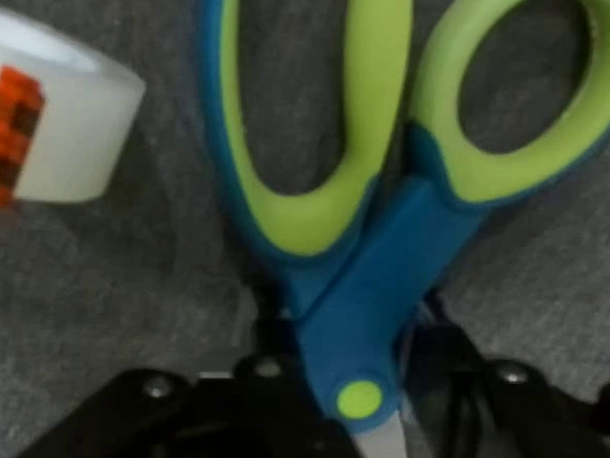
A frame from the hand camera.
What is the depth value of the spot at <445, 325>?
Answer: 15.3 cm
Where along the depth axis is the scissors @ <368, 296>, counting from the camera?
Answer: 16.2 cm
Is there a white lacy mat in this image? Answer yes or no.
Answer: No
